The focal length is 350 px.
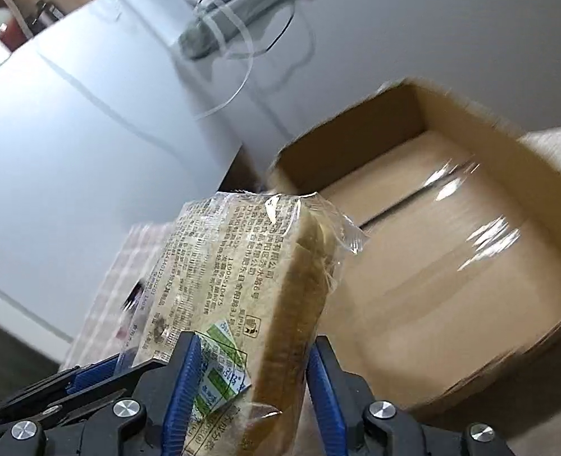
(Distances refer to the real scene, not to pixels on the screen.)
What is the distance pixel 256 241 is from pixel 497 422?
6.45 inches

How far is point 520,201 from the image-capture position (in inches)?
8.11

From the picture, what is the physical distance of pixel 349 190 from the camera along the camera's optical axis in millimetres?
327

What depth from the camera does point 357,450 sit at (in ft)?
0.209

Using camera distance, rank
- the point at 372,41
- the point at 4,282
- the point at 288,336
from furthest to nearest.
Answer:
the point at 372,41
the point at 4,282
the point at 288,336

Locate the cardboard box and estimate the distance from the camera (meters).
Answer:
(460, 260), 0.218 meters

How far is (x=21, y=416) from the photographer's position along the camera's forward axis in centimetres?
12.8

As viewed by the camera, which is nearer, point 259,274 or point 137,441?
point 137,441

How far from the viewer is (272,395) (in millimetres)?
103

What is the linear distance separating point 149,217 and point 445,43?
649mm

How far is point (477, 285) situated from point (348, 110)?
0.641ft

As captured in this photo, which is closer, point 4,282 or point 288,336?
point 288,336

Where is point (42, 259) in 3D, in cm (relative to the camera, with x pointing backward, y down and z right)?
(-43.2, 4.1, -35.8)

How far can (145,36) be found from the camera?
2.119 ft

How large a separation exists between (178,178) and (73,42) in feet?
1.186

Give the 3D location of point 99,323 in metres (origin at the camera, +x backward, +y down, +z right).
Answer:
(-0.422, 0.130, -0.252)

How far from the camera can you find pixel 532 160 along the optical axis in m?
0.175

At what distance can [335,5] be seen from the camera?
0.540 metres
